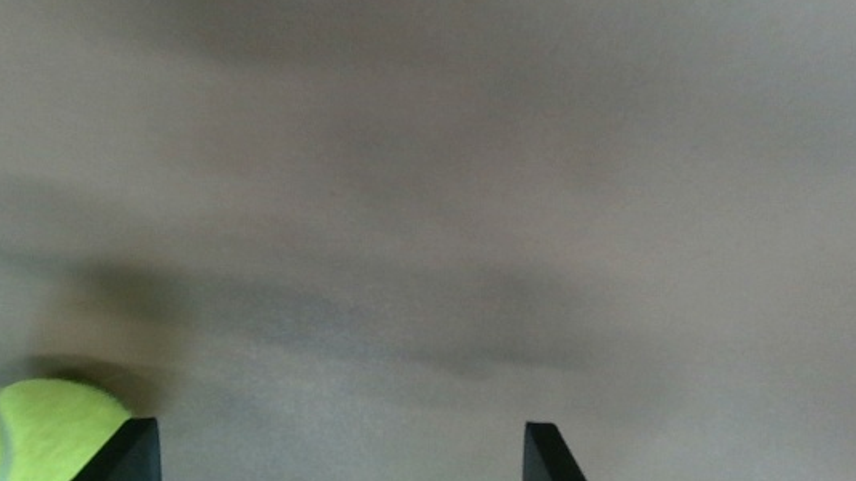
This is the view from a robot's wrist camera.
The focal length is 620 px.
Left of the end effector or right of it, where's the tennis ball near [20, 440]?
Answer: left
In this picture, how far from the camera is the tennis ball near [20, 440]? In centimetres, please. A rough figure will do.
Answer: 16
